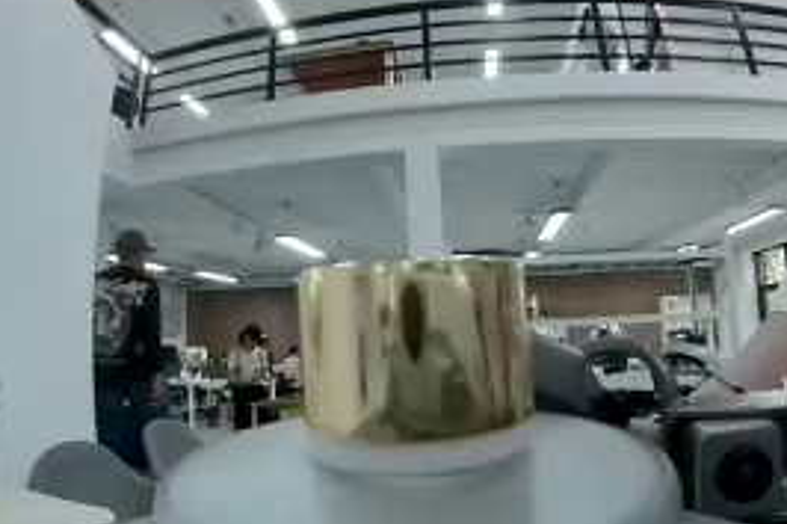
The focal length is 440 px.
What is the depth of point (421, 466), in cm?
6.8
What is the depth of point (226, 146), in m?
3.164
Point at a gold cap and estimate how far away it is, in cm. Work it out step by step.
Pixel: (412, 347)
Endpoints: (411, 261), (421, 442)
Span in pixels = sqrt((421 - 411)^2 + (442 - 261)^2) = 181 px
True span ≈ 2.9 cm
Distance from the camera = focal length * true span / span in pixels = 440 * 2.9 / 181 = 7.0 cm
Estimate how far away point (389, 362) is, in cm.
6.9
